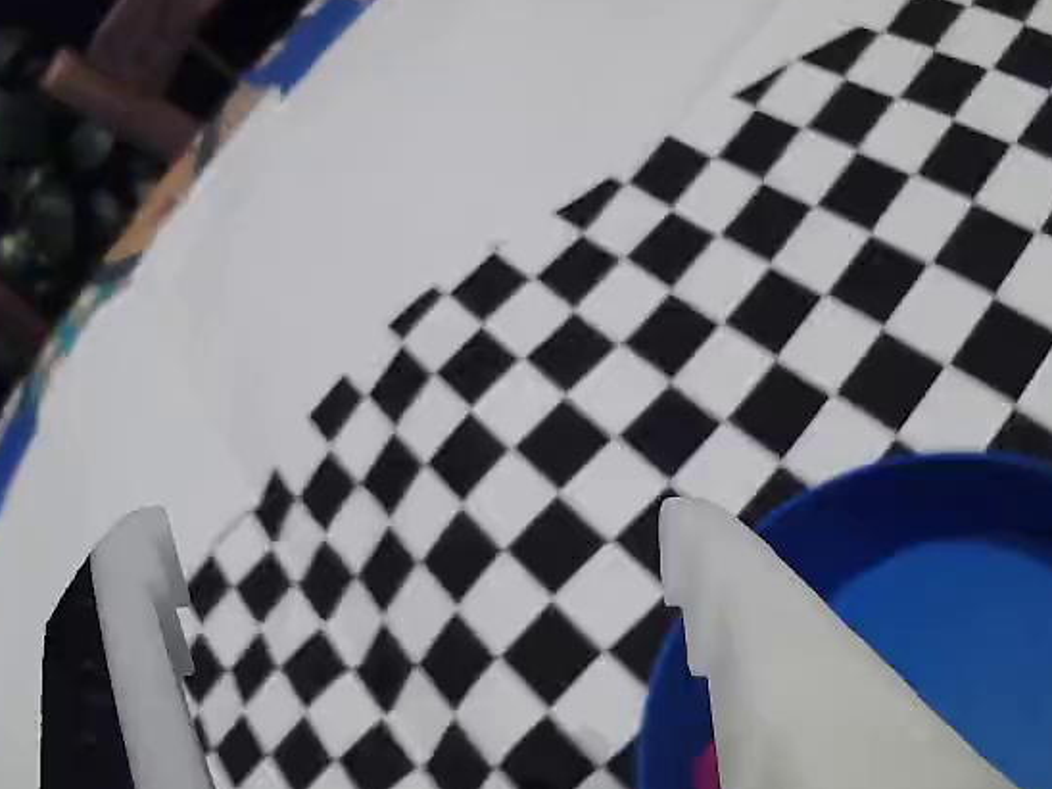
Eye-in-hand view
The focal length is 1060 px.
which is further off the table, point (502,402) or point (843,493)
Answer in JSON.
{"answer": "point (843,493)"}
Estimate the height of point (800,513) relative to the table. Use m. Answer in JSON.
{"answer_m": 0.037}
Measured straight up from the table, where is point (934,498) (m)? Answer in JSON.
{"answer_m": 0.022}
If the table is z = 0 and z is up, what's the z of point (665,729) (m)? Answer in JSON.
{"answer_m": 0.035}
